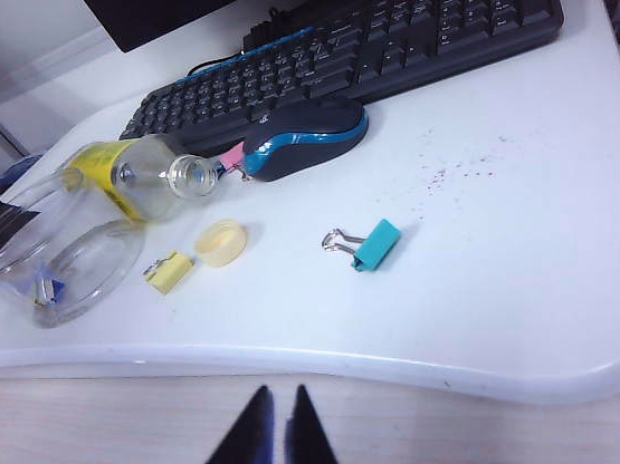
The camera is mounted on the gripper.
### Say which is more distant from the camera: the blue mouse at (303, 134) or the teal clip at (368, 257).
(A) the teal clip
(B) the blue mouse
(B)

### Determine the distance from the teal clip at (368, 257) to the black keyboard at (485, 11).
(A) 21.7 cm
(B) 63.7 cm
(C) 37.2 cm
(D) 12.6 cm
(A)

### How far is the black keyboard at (485, 11) from where the picture was taken?
(A) 36.0 cm
(B) 20.3 cm
(A)

### How long is the blue mouse at (303, 134), measured along its longest visible side?
(A) 9.1 cm
(B) 14.8 cm
(C) 5.6 cm
(D) 24.1 cm
(A)

